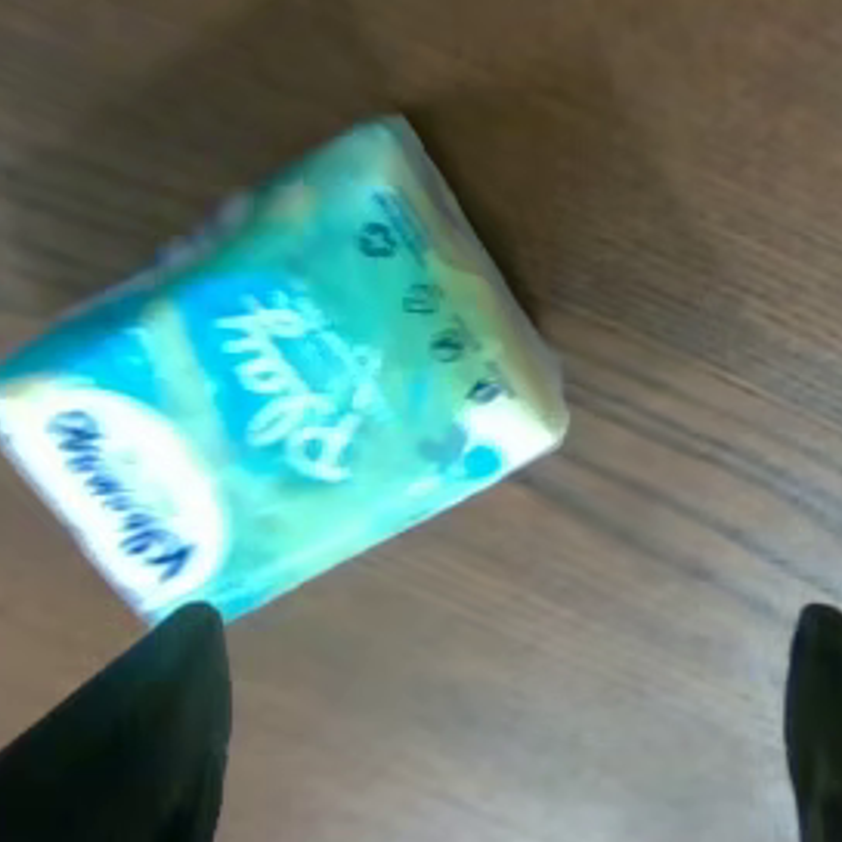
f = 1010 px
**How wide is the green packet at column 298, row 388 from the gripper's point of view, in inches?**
2.0 inches

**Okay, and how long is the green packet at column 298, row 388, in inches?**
2.9 inches

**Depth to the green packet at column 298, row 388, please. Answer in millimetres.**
136 millimetres

